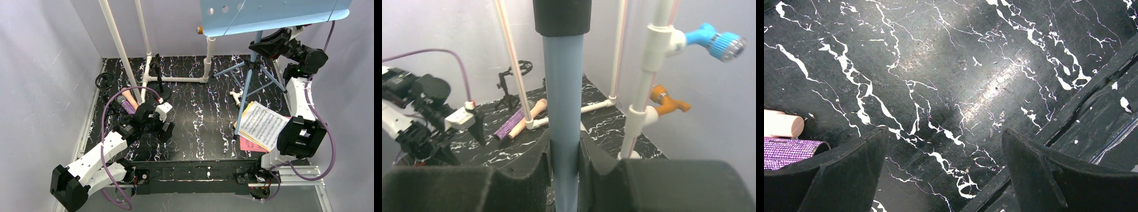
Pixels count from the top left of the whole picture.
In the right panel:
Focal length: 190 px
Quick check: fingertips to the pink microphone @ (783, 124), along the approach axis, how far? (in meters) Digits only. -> 0.038
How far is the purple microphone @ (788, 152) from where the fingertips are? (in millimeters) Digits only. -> 174
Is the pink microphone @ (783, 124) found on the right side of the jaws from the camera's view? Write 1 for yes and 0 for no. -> 0
